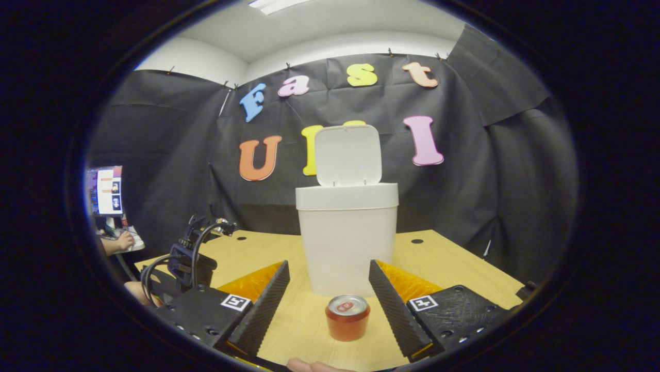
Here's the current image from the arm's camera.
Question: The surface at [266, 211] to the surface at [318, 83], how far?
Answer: approx. 95.0 cm

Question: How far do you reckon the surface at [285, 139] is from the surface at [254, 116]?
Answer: approx. 35.9 cm

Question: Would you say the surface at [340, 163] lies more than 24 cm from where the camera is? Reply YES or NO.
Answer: YES

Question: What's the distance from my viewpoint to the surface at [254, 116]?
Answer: approx. 91.8 cm

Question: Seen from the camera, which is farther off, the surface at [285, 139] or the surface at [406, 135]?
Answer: the surface at [285, 139]

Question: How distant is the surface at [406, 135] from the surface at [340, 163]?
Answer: approx. 47.3 cm

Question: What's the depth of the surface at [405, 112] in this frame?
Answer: approx. 70.2 cm

